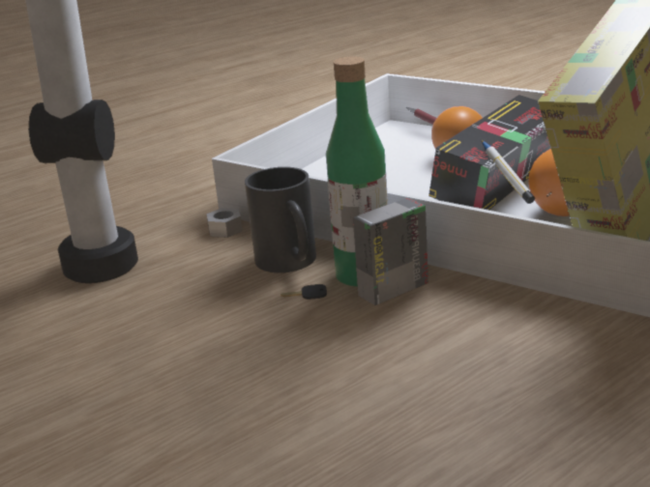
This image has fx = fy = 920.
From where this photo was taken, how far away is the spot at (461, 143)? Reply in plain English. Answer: In this image, the depth of the spot at (461, 143) is roughly 1.091 metres.
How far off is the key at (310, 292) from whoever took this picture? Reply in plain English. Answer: In this image, the depth of the key at (310, 292) is roughly 0.943 metres.
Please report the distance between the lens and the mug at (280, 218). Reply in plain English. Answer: The depth of the mug at (280, 218) is 0.966 metres.
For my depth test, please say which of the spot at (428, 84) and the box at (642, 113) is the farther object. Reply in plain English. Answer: For the spot at (428, 84) versus the box at (642, 113), the deeper object is the spot at (428, 84).
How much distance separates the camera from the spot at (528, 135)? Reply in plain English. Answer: From the lens, the spot at (528, 135) is about 1.125 metres away.
